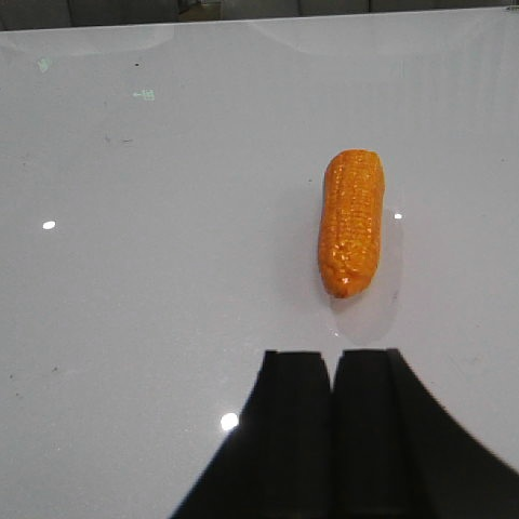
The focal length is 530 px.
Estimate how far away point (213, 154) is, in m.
0.48
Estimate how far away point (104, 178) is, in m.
0.46
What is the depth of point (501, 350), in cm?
29.5
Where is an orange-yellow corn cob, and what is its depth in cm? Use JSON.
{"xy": [350, 223], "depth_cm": 32.7}
